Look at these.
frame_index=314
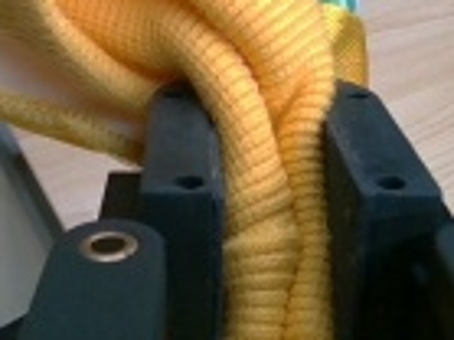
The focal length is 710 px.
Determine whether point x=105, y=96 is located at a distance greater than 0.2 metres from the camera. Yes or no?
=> No
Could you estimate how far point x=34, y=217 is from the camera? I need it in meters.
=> 0.216 metres
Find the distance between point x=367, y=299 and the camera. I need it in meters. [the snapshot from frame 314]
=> 0.082 metres
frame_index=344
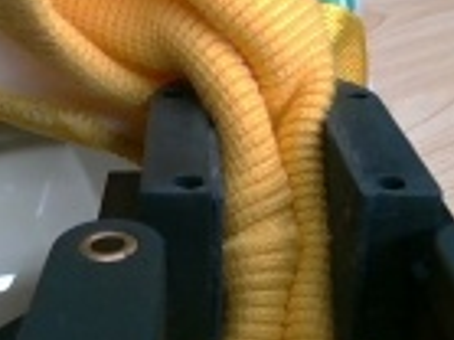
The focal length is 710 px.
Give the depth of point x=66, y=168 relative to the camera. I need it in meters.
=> 0.294 metres
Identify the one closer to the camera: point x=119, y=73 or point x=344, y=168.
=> Point x=344, y=168
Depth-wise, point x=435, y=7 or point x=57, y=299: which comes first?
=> Point x=57, y=299
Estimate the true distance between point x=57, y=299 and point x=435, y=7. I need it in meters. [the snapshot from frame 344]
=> 0.435 metres
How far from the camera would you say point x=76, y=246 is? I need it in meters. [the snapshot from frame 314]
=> 0.072 metres
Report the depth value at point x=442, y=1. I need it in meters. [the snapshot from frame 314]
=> 0.524 metres
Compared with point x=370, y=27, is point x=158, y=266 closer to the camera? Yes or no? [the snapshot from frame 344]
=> Yes
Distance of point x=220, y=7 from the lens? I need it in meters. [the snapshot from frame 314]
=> 0.093 metres
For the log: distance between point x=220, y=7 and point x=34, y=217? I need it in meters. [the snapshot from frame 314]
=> 0.140 metres
